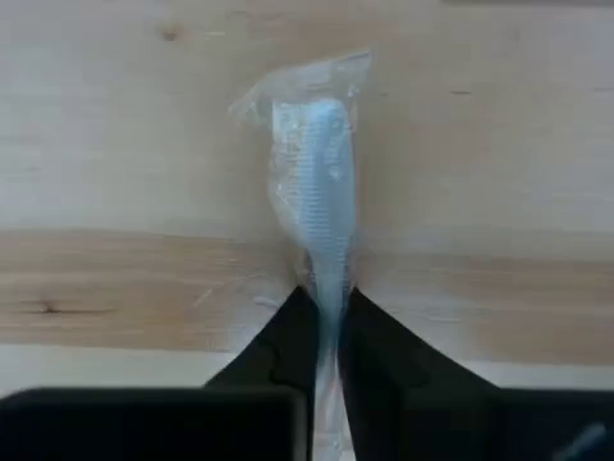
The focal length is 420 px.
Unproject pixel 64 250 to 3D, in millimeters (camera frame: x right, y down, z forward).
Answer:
(-61, 5, 101)

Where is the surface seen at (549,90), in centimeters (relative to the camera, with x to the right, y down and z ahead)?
(4.8, -2.8, 8.4)

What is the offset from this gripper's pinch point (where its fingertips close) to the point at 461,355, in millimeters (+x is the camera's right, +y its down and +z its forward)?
(39, 16, 10)

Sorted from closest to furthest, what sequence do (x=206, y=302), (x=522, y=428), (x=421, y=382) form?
1. (x=522, y=428)
2. (x=421, y=382)
3. (x=206, y=302)

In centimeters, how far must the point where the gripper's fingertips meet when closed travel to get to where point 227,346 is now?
3.0

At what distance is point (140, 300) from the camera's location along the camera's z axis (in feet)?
0.353

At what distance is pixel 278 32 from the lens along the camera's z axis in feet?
0.257

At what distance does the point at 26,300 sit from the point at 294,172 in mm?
83

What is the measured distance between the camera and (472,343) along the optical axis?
11.7 centimetres

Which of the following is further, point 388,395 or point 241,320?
point 241,320

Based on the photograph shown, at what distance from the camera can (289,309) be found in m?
0.089

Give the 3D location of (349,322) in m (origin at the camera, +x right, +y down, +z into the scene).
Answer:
(0.009, 0.019, 0.085)

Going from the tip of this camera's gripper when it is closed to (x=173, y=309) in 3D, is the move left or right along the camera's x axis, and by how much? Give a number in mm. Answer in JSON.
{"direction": "left", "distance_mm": 40}

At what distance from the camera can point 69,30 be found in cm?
7.8

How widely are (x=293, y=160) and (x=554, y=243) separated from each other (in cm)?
6.5

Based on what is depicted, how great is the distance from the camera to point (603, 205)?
3.78 inches

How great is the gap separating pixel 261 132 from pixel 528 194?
6.0 cm

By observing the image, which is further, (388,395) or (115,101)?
(115,101)

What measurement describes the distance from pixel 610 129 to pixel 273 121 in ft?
0.227

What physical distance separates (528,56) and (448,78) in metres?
0.015

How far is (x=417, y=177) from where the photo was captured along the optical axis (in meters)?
0.092

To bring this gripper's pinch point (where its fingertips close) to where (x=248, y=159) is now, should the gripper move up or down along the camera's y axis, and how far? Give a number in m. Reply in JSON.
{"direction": "up", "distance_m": 0.034}

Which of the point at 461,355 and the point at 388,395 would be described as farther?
the point at 461,355

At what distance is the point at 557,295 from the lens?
109mm

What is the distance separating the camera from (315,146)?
86mm

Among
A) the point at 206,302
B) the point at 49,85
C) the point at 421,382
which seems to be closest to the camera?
the point at 421,382

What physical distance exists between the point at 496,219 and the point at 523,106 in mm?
25
